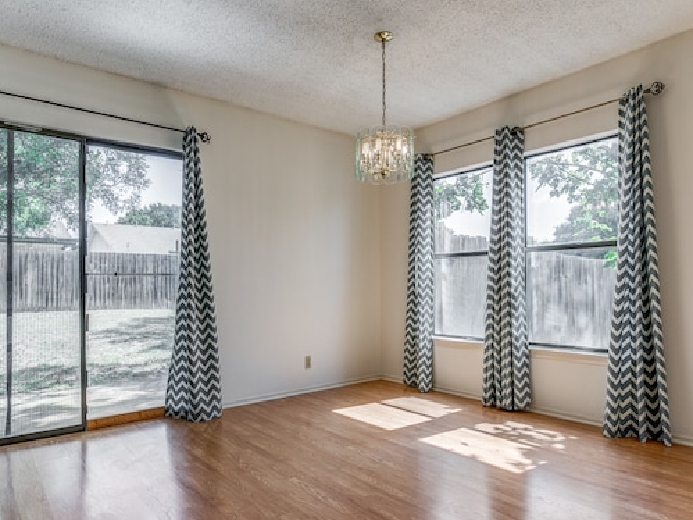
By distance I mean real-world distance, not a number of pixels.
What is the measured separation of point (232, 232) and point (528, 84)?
304cm

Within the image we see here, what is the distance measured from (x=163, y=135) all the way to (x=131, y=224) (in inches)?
34.4

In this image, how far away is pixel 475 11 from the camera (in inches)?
125

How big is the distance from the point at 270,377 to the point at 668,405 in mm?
3356

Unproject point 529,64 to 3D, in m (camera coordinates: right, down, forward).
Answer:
(1.49, -1.59, 3.98)

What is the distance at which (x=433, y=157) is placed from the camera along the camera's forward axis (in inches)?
207

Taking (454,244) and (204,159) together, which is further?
(454,244)

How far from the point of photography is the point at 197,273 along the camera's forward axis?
4.03m

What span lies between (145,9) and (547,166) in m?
3.52

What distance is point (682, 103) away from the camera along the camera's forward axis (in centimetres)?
359

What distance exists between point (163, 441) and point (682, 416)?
3.81 metres

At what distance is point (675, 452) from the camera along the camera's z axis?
3.27 metres

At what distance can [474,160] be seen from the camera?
4.90 metres

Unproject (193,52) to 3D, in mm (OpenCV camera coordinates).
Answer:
(-1178, -1586, 3534)

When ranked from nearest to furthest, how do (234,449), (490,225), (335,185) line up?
(234,449) → (490,225) → (335,185)

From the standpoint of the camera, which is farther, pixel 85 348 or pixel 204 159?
pixel 204 159

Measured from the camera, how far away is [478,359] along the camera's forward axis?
4763 millimetres

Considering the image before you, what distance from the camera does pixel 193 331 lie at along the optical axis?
393cm

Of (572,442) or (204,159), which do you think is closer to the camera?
(572,442)

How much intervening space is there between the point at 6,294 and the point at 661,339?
483 cm

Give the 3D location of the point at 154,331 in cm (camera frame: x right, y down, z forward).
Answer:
(-172, 64, 399)

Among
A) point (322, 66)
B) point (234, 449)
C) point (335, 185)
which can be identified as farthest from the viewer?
point (335, 185)

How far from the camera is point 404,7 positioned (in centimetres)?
308
